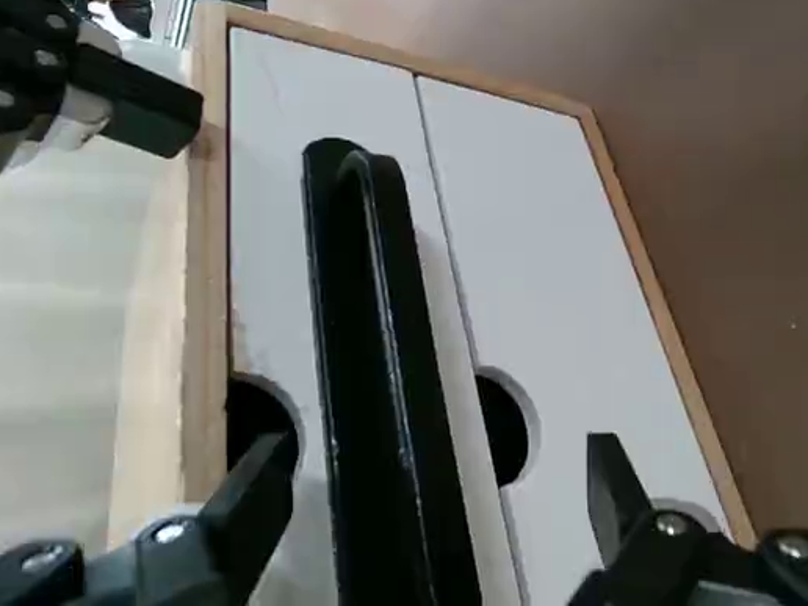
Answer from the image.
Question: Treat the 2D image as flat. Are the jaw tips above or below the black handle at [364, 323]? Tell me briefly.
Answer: The jaw tips appear below the black handle at [364, 323] in the 2D image.

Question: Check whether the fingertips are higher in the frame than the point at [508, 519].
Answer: yes

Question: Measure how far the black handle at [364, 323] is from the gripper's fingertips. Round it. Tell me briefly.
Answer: approx 0.05 m

